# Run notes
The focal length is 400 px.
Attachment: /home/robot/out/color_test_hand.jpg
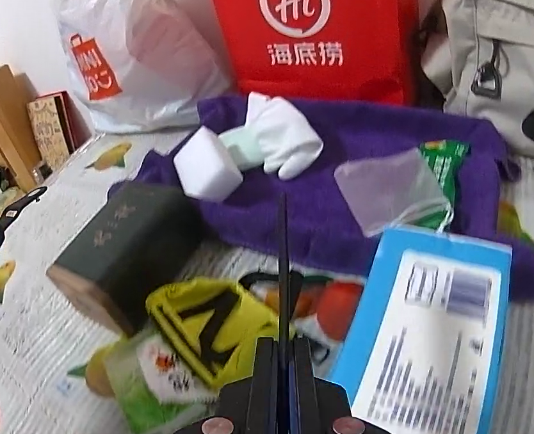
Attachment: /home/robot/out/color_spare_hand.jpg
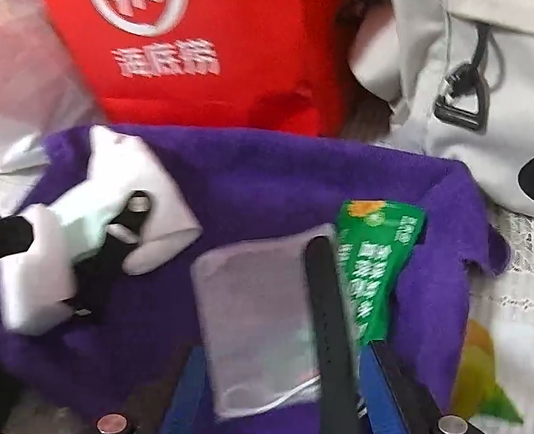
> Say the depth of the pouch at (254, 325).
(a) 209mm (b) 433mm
a
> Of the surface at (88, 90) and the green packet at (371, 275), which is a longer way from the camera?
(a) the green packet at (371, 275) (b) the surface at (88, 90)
b
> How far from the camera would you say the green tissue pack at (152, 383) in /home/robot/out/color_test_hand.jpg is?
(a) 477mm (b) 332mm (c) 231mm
c
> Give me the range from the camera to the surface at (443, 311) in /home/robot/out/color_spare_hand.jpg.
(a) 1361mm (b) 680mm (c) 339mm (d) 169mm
d
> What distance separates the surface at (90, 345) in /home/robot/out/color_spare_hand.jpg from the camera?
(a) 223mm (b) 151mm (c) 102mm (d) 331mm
a
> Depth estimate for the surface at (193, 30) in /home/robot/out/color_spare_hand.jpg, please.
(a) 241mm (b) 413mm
a
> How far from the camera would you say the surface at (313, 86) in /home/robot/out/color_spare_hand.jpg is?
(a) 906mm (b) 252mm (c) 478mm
b
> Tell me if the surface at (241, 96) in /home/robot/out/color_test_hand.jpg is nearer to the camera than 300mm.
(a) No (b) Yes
a
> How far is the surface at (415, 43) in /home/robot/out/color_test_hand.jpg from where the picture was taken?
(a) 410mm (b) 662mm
a
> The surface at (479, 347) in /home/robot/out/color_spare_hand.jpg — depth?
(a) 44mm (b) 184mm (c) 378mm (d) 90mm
b
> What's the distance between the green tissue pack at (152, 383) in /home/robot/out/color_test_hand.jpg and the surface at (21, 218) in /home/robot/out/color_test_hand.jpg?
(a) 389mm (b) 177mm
a
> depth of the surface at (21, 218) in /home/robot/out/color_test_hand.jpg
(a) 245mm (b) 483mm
b
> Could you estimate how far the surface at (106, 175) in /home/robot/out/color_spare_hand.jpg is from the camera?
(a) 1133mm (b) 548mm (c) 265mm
c
